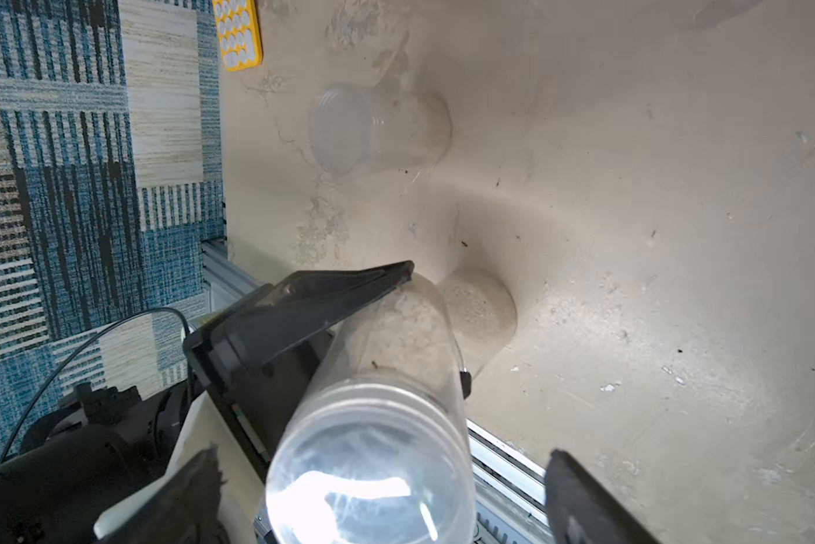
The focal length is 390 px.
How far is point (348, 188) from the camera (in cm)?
47.4
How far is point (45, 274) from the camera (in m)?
0.571
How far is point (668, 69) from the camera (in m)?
0.263
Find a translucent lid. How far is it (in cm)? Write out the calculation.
Position in the image: (368, 486)
Opposite edges: (268, 475), (474, 505)
Apparent size = √((474 - 268)² + (505 - 475)²) = 208 px
Physical size ≈ 5.1 cm
Distance from the camera = focal length · physical size / apparent size = 390 · 5.1 / 208 = 9.6 cm
